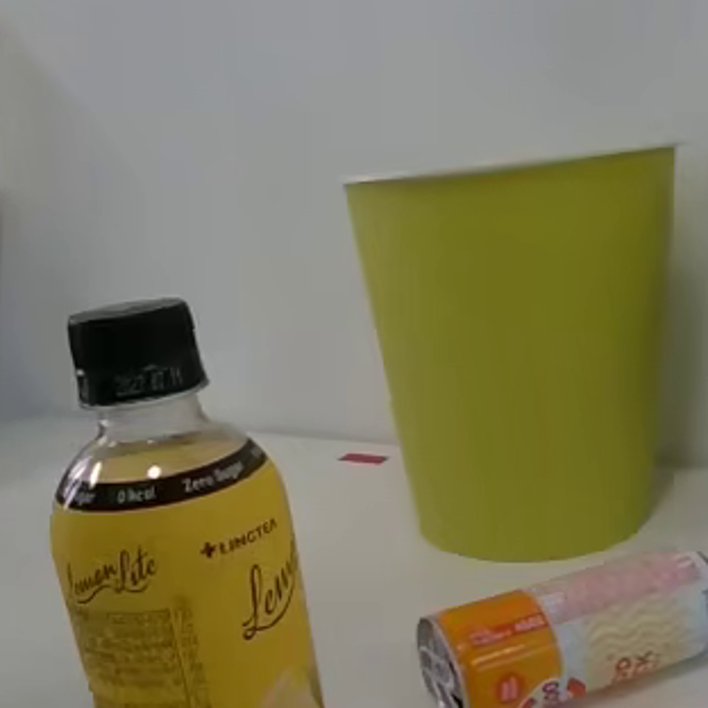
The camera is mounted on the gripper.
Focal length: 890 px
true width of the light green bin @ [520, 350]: 0.166 m
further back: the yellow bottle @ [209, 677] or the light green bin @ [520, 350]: The light green bin
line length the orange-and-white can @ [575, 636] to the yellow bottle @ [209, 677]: 0.190 m
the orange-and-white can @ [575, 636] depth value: 0.372 m
